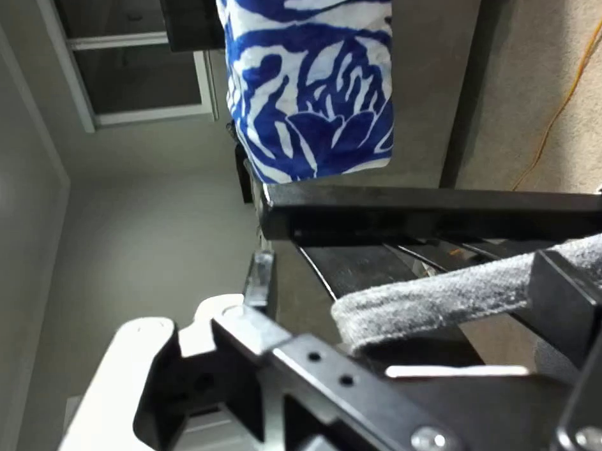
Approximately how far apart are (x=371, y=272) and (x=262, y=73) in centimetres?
99.2

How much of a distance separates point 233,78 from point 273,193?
1.054 metres

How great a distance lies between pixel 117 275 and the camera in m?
3.865

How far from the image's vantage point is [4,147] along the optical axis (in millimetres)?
3499

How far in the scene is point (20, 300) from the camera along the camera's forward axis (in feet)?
11.135

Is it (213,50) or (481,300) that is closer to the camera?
(481,300)

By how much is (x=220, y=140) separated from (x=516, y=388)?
467.9cm

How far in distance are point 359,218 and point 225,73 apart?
420.8 centimetres

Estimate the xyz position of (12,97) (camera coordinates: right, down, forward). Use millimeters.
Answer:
(-2233, -991, 3723)

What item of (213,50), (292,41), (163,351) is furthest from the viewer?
(213,50)

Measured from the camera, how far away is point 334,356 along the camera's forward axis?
0.301 ft

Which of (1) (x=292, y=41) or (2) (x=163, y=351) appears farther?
(1) (x=292, y=41)

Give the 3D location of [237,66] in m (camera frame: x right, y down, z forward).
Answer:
(-0.157, -0.393, 1.164)

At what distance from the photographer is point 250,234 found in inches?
161.39

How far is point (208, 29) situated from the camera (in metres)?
3.668

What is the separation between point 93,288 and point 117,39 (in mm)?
2066

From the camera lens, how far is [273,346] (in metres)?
0.097

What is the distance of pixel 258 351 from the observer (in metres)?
0.097

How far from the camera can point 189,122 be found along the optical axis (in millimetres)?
4457

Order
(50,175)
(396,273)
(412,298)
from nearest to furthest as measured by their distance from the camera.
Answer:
(412,298), (396,273), (50,175)

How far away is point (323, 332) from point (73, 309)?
8.096 feet

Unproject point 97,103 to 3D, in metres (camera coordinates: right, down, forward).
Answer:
(-1.826, -1.102, 4.284)

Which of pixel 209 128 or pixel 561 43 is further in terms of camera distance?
pixel 209 128
